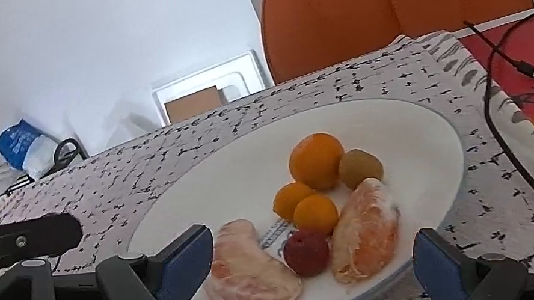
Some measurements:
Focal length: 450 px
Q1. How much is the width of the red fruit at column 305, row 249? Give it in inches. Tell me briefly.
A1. Maybe 0.9 inches.

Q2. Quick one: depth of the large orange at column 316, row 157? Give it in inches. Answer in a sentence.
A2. It's about 11.2 inches away.

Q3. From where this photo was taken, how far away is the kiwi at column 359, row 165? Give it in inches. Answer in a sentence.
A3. Its depth is about 10.6 inches.

